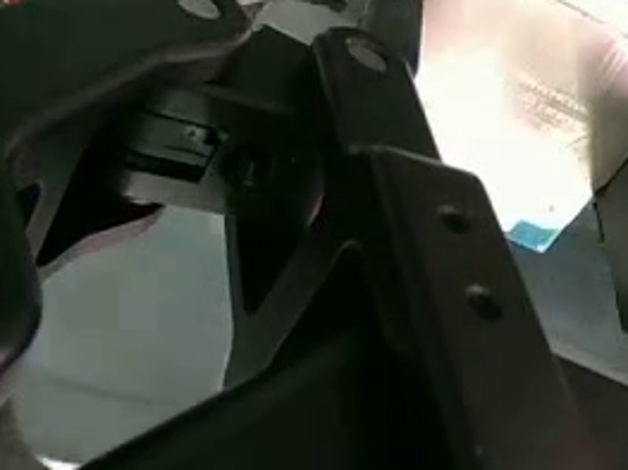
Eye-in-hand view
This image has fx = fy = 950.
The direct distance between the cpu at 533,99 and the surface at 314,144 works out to 0.054 metres.
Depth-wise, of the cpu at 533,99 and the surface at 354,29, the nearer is the surface at 354,29.
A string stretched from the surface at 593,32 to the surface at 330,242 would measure 0.066 metres.
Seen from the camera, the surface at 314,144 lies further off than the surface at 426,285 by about 0.028 metres.
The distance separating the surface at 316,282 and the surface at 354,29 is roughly 0.035 metres.
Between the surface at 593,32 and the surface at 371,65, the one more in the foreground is the surface at 371,65.
